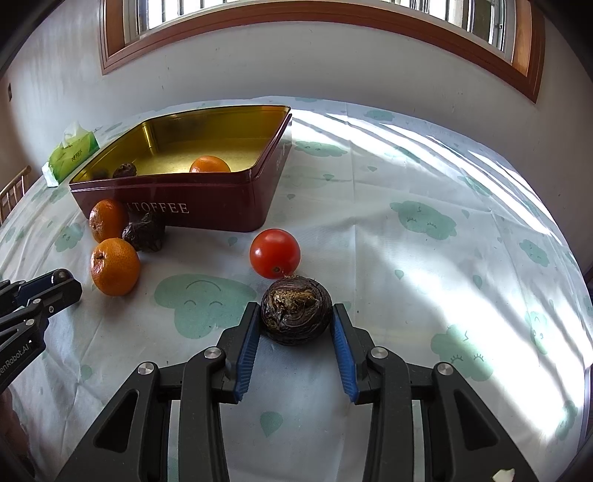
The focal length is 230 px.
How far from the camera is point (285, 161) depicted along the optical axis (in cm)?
23.9

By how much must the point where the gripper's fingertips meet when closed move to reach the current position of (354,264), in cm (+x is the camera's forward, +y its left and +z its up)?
(2.2, -3.9, 2.8)

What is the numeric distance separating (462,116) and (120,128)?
95.5 cm

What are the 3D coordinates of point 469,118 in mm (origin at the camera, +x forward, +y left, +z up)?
(429, -505, 386)

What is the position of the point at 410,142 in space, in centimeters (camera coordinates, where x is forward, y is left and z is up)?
(30.8, -18.8, 17.9)

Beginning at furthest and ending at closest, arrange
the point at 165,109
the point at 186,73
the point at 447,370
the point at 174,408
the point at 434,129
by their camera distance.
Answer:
the point at 186,73 → the point at 165,109 → the point at 434,129 → the point at 174,408 → the point at 447,370

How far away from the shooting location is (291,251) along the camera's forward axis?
0.131m

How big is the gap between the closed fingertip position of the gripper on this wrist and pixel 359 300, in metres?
0.040

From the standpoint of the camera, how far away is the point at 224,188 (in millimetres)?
140

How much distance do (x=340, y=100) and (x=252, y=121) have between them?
39.2 centimetres

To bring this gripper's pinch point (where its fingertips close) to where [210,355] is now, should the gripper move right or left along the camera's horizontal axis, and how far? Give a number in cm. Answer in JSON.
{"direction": "left", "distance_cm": 3.2}

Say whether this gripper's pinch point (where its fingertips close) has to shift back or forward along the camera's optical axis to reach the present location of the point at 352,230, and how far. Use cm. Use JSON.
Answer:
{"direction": "forward", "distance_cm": 4.3}

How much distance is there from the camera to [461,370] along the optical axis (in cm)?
10.0

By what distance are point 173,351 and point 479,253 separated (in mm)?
253

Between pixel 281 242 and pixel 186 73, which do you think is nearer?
pixel 281 242

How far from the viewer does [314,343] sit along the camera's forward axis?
117 millimetres

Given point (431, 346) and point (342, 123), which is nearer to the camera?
point (431, 346)

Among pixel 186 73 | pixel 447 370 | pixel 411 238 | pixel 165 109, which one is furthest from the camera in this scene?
pixel 186 73

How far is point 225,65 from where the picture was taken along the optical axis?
0.471 m

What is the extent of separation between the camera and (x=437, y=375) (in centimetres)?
6.0

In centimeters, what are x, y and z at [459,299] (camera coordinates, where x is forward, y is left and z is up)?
(13.2, -11.9, -3.5)

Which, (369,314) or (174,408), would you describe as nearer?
(174,408)

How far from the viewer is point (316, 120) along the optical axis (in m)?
0.341

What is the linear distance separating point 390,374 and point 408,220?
0.153 m

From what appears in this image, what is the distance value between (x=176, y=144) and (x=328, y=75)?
44.2cm

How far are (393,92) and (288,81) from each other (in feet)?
0.935

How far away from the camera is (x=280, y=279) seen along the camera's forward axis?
124 millimetres
